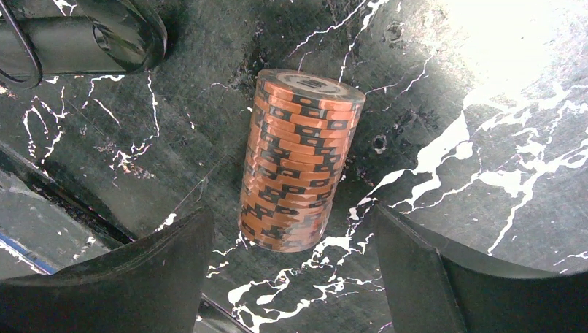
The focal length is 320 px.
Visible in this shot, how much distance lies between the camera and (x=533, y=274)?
0.063 m

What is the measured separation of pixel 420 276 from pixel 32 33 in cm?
16.8

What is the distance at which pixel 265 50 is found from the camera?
134mm

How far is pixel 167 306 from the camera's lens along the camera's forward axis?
0.305 ft

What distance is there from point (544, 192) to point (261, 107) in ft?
0.421

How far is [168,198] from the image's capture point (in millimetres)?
185

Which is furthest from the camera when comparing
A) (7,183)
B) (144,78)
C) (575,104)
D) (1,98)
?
(7,183)

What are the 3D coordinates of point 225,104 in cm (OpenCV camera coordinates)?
(-3.2, -2.9, 14.9)

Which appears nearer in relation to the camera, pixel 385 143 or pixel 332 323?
pixel 385 143

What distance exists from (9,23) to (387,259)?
6.77 inches

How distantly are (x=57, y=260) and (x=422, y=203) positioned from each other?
267mm

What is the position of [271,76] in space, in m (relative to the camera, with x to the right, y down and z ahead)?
(-0.008, -0.032, 0.112)

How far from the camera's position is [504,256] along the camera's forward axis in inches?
6.10

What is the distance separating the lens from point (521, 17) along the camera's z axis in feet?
0.360

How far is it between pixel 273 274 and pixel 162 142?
0.102 m

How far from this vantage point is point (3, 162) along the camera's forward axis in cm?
20.2

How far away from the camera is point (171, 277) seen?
0.095m

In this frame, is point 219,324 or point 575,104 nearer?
point 575,104

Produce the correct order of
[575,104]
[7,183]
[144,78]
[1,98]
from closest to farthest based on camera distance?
[575,104] < [144,78] < [1,98] < [7,183]

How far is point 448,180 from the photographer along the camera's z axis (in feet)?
0.470

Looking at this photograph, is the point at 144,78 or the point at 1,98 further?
the point at 1,98

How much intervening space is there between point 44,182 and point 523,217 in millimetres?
273

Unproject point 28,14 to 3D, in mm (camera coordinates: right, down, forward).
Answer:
(-125, -71, 149)
